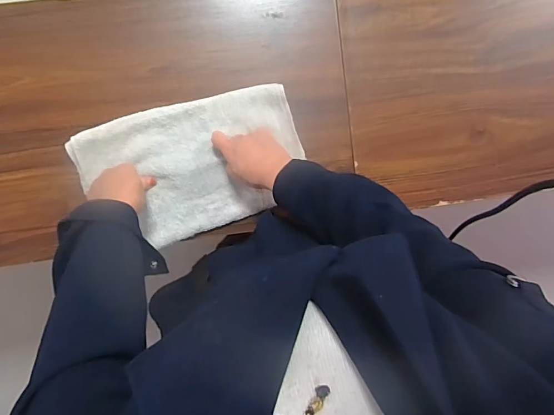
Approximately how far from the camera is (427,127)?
67.8 cm

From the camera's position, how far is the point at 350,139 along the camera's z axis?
0.67 metres

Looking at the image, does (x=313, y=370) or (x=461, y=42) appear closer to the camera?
(x=313, y=370)

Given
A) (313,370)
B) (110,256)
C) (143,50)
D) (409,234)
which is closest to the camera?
(313,370)

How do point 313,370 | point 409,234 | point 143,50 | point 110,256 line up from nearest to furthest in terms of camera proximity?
point 313,370 → point 409,234 → point 110,256 → point 143,50

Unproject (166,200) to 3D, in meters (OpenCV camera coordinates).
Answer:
(-0.180, -0.011, 0.653)

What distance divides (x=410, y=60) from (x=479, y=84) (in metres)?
0.13

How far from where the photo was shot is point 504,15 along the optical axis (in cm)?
68.1

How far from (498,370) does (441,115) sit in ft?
1.74

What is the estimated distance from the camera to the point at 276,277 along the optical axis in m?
0.30

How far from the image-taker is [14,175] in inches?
25.52

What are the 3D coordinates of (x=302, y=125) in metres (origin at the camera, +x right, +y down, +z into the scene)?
(0.043, -0.138, 0.673)

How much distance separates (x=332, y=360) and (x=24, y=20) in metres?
0.67

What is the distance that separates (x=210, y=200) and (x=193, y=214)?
37mm

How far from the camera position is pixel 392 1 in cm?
66.7

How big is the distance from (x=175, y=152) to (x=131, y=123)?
0.08m

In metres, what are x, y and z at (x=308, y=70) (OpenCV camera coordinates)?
(0.052, -0.227, 0.665)

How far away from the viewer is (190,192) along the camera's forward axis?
0.66m

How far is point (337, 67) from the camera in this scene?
2.171 feet

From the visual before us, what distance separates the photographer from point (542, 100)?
2.337 feet

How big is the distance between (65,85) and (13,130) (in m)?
0.11

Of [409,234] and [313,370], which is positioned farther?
[409,234]
